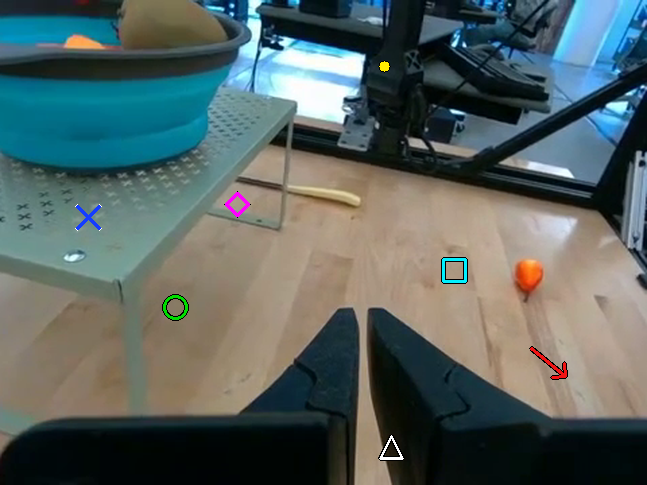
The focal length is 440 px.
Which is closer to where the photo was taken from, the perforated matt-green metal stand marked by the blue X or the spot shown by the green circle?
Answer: The perforated matt-green metal stand marked by the blue X is nearer the lens.
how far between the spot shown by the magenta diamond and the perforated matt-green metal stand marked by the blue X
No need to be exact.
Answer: 34 centimeters
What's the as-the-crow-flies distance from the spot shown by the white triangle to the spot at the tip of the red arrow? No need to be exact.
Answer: Roughly 38 centimeters.
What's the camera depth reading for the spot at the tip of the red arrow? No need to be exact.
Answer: Somewhere near 39 centimeters.
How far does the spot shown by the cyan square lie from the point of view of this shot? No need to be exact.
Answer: Depth: 51 centimeters.
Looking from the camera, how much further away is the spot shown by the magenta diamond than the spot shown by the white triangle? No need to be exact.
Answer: About 49 centimeters further away.
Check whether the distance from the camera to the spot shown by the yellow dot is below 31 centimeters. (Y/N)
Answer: N.
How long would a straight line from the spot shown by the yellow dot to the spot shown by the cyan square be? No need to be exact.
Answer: That's roughly 35 centimeters.
